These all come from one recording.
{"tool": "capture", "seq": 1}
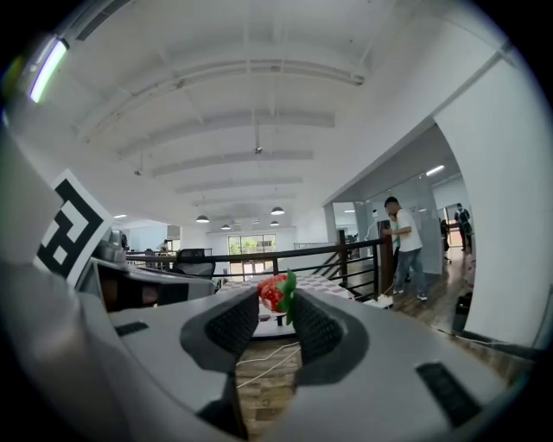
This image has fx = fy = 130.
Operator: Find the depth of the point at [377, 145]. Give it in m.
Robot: 1.46
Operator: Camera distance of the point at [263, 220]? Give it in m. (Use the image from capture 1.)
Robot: 6.99
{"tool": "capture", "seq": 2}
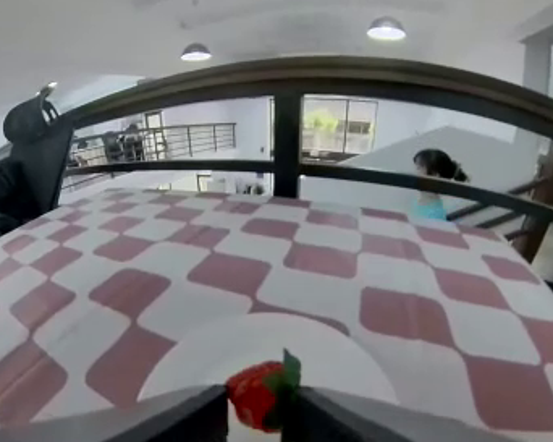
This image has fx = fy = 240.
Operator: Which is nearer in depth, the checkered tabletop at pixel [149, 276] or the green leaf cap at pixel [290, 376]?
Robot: green leaf cap
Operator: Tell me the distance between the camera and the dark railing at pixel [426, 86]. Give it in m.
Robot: 0.41
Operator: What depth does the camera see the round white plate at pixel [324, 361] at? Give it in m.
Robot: 0.14
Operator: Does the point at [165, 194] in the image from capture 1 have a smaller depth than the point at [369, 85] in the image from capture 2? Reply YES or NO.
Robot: NO
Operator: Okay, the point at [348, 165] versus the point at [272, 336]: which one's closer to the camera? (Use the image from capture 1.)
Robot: point at [272, 336]
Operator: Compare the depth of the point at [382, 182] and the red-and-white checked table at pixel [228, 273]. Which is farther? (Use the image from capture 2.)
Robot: point at [382, 182]
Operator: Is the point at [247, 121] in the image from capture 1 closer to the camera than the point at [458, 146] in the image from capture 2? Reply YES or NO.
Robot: NO
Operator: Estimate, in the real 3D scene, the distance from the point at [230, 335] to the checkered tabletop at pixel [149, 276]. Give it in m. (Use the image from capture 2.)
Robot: 0.14
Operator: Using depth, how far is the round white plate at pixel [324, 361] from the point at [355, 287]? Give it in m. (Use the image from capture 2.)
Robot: 0.10
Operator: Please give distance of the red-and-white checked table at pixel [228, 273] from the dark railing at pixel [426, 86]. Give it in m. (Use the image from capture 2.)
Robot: 0.48
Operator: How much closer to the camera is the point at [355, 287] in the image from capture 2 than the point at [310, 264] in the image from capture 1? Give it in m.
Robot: 2.59
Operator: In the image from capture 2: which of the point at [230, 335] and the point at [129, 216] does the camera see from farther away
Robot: point at [129, 216]
